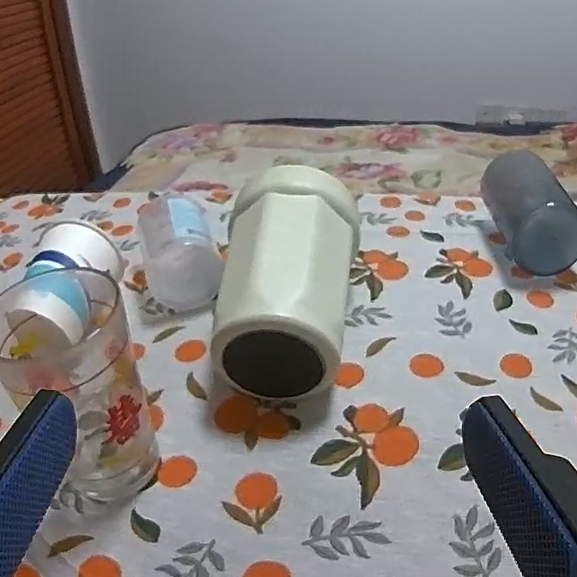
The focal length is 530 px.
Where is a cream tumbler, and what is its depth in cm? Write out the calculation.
Position in the image: (288, 288)
Edges: (222, 281), (348, 302)
Apparent size = √((348 - 222)² + (302 - 281)²) = 128 px
Real size ≈ 7.0 cm
Depth = focal length × real size / apparent size = 530 × 7.0 / 128 = 29.0 cm
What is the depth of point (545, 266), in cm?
36.0
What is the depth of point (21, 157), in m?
1.190
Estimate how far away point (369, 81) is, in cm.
215.4
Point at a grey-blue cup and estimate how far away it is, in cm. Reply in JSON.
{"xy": [533, 215], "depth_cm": 34.6}
